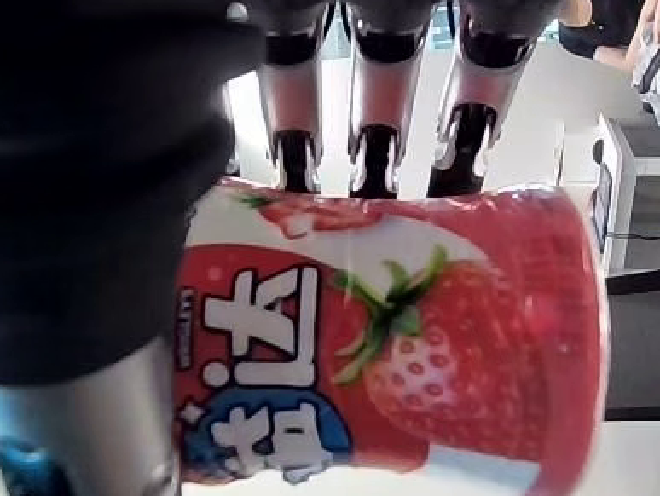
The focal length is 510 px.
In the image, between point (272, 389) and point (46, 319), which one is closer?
point (46, 319)

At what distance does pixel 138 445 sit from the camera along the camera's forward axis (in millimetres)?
76

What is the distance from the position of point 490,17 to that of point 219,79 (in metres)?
0.070

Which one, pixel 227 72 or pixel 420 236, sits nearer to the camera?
pixel 227 72

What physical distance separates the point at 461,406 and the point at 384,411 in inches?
0.56

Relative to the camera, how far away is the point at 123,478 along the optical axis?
0.076 m

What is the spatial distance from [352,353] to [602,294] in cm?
4.8

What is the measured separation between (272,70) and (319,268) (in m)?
0.064

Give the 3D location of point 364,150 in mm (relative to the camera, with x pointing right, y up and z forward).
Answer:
(10, 30, 157)

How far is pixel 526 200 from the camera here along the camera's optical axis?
0.108m

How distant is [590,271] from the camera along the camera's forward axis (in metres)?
0.100

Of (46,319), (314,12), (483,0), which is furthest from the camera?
(314,12)

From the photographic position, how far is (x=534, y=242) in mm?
102

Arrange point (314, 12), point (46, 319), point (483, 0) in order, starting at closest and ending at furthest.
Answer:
point (46, 319) < point (483, 0) < point (314, 12)

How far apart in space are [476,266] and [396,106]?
6.5 cm

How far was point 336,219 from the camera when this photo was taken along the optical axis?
0.349ft

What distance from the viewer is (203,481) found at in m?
0.103

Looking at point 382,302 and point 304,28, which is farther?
point 304,28

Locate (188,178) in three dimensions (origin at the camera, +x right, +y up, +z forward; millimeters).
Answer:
(-17, 8, 61)

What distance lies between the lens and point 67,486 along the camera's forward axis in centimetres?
7.3

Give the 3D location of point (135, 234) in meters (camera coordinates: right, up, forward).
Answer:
(-0.023, 0.002, 0.059)

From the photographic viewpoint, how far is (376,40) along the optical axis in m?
0.128
